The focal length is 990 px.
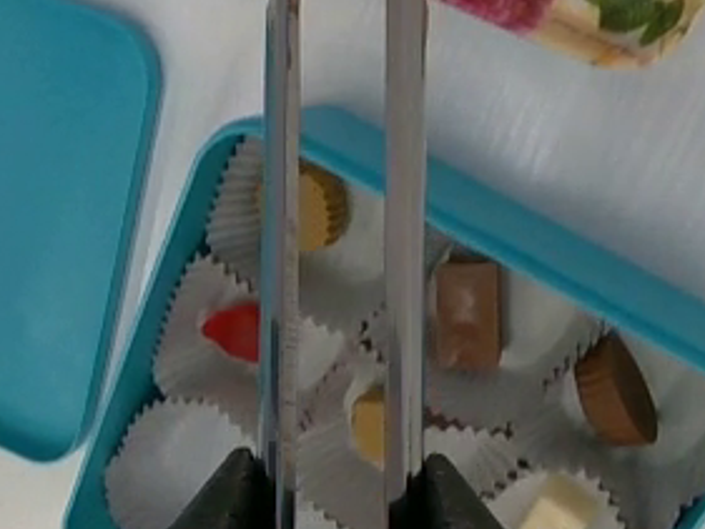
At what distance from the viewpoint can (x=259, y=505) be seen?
11.7 cm

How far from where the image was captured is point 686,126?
12.06 inches

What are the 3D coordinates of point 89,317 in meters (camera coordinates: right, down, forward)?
(-0.105, 0.021, 0.394)

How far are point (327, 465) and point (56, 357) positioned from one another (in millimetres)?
129

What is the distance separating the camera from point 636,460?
31.7cm

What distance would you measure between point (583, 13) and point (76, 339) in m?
0.23

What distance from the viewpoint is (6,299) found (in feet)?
1.33

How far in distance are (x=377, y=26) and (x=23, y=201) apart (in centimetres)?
16.0

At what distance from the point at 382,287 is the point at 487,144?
59 millimetres

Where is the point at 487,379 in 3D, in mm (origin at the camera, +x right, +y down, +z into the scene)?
(45, 38, 324)

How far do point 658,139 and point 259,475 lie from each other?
0.22 metres

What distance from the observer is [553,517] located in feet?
1.08

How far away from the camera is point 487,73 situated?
32.2 cm

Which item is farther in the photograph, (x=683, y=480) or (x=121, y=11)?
(x=121, y=11)

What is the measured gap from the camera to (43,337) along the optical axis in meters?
0.40

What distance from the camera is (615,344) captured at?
31.7cm

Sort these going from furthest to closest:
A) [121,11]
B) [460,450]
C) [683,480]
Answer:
[121,11] → [460,450] → [683,480]

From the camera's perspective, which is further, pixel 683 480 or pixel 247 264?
pixel 247 264

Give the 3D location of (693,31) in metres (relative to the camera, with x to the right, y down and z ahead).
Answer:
(0.102, -0.069, 0.299)

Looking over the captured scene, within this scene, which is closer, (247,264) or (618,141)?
(618,141)

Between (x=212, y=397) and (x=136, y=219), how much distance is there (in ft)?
0.25

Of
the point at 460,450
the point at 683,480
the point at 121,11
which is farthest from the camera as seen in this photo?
the point at 121,11

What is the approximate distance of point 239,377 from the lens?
0.36 meters
